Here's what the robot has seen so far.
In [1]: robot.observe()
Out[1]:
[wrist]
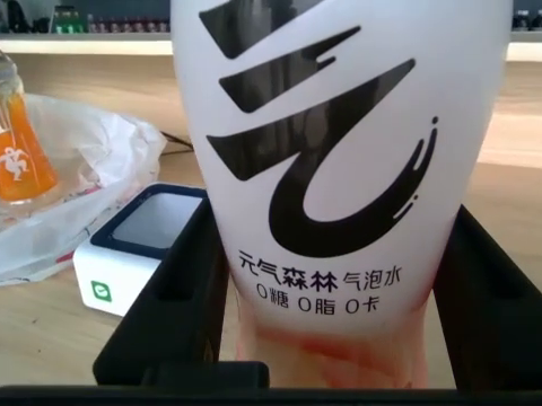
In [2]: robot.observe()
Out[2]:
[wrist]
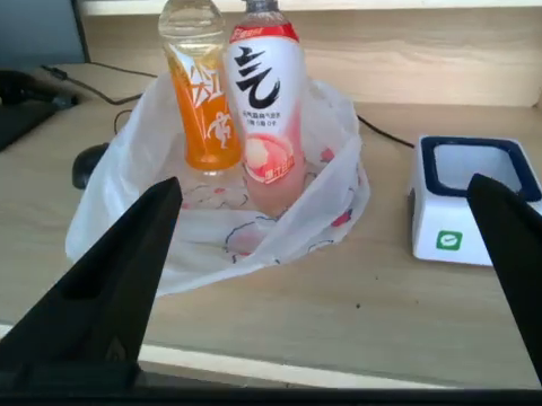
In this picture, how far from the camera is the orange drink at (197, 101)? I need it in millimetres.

It's roughly 409 mm from the lens.

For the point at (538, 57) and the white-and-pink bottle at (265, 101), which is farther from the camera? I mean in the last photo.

I'd go with the point at (538, 57).

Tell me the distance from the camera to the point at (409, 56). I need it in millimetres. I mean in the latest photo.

605 mm, roughly.

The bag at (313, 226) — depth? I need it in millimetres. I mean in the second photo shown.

I'd say 335 mm.

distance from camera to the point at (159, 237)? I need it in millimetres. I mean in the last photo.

Approximately 108 mm.

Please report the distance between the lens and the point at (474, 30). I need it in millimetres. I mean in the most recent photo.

Maybe 561 mm.

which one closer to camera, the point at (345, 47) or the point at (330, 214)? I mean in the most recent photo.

Closer: the point at (330, 214)

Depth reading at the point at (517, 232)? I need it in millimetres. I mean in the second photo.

It's 93 mm away.

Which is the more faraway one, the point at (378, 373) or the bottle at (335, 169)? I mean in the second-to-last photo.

The point at (378, 373) is the farther one.

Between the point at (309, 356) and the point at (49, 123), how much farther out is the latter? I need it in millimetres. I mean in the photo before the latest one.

Just about 448 mm.

